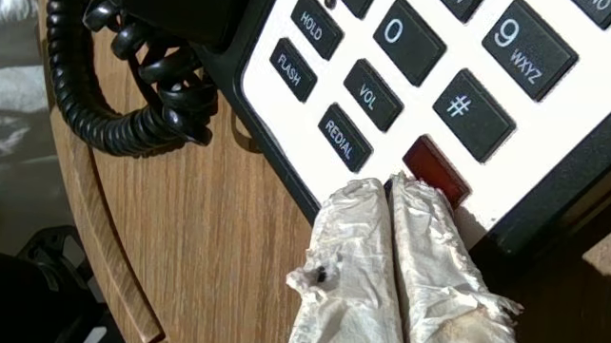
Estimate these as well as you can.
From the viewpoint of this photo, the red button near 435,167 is 117 mm away.
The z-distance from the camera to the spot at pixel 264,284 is 199 mm.
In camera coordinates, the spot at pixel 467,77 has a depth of 111 mm.
